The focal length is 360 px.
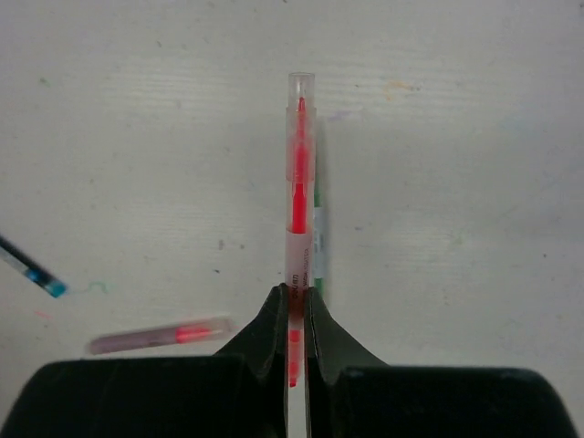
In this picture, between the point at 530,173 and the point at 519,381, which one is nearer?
the point at 519,381

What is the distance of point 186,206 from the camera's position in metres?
0.244

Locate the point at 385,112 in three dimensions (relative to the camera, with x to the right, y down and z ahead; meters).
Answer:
(0.051, -0.066, 0.212)

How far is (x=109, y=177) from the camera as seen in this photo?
0.245m

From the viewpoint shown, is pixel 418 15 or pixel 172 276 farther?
pixel 172 276

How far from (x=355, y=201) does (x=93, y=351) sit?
242 millimetres

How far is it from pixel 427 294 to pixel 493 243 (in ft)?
0.173

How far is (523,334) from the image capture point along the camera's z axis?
0.783 feet

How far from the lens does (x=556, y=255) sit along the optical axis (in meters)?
0.222

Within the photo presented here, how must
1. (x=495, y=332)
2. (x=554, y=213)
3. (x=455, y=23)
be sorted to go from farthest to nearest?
(x=495, y=332), (x=554, y=213), (x=455, y=23)

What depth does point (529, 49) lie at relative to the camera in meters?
0.194

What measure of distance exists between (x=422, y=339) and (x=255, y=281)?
123 millimetres

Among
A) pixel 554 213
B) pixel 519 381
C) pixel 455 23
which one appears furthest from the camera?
pixel 554 213

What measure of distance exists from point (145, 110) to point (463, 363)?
0.275m

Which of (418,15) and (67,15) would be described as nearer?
(418,15)

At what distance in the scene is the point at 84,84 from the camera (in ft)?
0.755

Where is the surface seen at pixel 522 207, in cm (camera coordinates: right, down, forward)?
(13.6, -1.0, 21.7)

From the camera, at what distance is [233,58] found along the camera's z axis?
215mm

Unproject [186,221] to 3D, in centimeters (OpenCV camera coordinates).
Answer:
(-7.8, -0.2, 24.7)

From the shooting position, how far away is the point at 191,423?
0.099 ft

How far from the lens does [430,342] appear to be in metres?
0.249

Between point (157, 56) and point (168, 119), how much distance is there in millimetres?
38

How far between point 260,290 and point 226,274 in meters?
0.027
